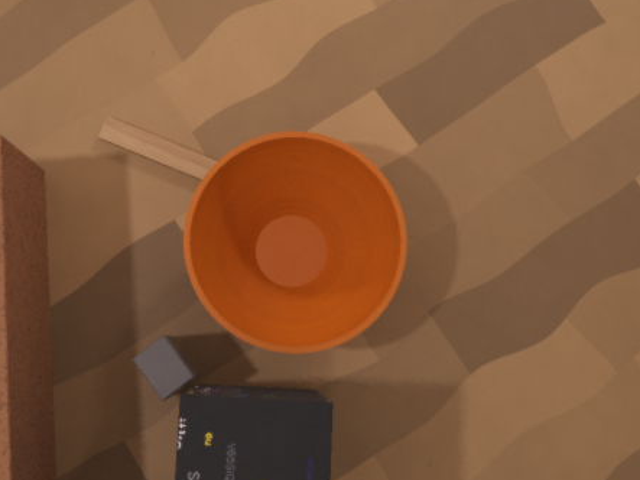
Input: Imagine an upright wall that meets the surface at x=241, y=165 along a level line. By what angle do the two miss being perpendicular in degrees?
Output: 64 deg.
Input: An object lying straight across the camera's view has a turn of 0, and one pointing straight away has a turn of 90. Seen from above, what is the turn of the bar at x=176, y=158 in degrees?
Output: 22 deg.
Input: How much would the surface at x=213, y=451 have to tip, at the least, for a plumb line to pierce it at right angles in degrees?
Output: 0 deg.
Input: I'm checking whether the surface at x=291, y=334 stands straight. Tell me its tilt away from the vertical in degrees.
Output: 29 deg.
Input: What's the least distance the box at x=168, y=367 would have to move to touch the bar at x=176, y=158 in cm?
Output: 11cm.
